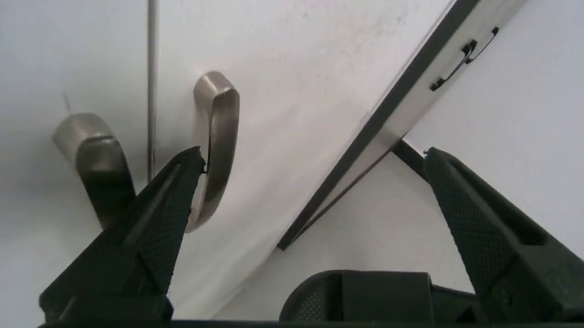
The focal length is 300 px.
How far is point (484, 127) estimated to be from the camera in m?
0.94

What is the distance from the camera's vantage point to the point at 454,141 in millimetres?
1010

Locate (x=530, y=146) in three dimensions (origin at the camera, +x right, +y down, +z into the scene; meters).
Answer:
(0.733, -0.066, 0.895)

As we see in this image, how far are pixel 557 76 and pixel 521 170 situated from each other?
30.4cm

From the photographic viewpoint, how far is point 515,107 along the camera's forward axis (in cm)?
86.9

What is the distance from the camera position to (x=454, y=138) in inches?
39.74

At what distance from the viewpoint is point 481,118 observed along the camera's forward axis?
937mm

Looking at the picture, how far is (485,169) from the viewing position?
3.248 ft

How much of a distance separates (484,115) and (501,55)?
7.19 inches

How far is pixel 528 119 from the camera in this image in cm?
86.3

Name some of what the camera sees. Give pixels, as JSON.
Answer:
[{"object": "handle", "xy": [214, 136]}]

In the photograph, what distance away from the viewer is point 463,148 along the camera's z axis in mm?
1001

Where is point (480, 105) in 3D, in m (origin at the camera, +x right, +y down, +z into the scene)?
(0.592, -0.196, 0.919)
